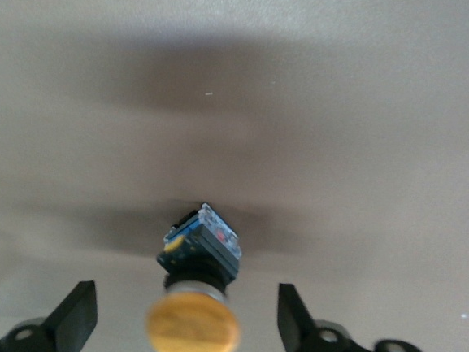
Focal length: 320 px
Where is the yellow button near (x=193, y=330) left-right relative to the gripper fingers, and how far?
4 mm right.
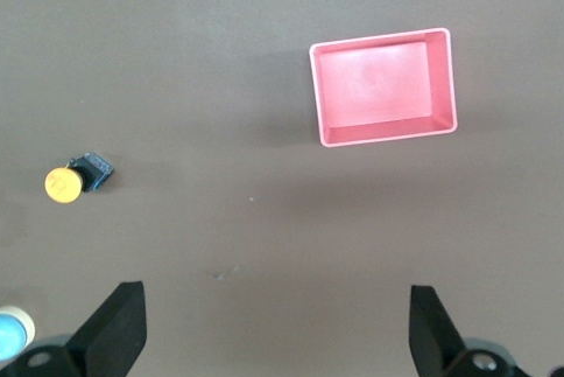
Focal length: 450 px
Where is the pink bin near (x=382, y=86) left-right relative to the gripper fingers, and how far?
[1] 99 mm left
[2] 99 mm right
2
